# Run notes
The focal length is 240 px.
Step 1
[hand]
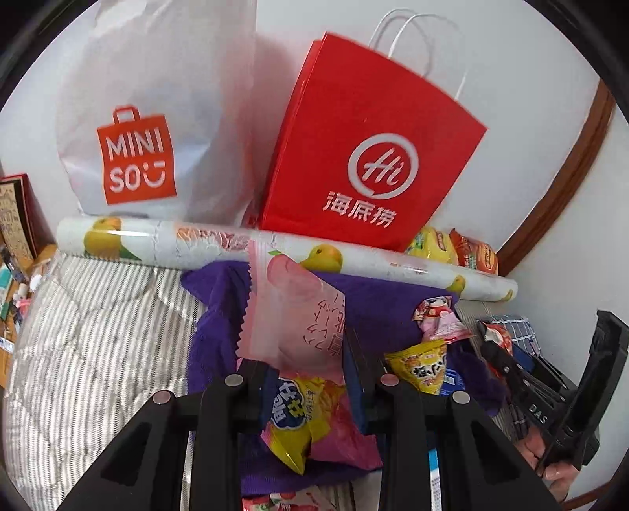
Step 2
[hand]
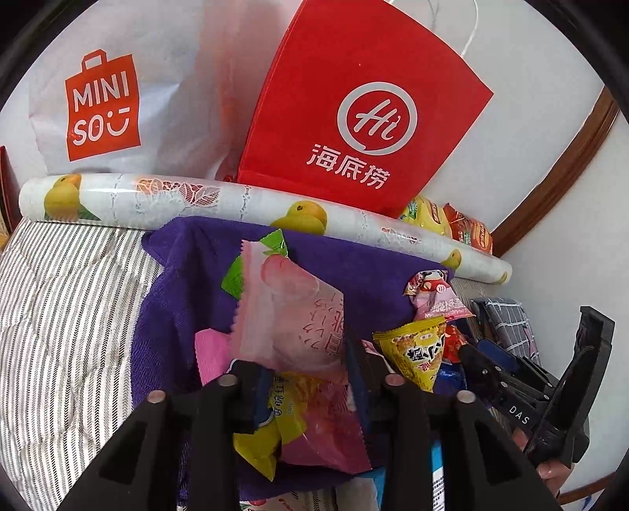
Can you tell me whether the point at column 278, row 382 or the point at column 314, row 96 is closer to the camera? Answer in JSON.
{"value": "point at column 278, row 382"}
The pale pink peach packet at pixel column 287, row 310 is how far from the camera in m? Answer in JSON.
{"value_m": 0.099}
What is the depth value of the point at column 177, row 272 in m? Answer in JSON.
{"value_m": 0.146}
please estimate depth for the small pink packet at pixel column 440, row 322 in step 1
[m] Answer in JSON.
{"value_m": 0.262}
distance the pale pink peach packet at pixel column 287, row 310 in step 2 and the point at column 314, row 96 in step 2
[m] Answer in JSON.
{"value_m": 0.189}
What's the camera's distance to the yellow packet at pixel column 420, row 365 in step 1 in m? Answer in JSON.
{"value_m": 0.217}
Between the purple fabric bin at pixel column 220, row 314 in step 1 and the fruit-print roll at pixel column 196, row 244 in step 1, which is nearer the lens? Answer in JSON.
{"value": "purple fabric bin"}
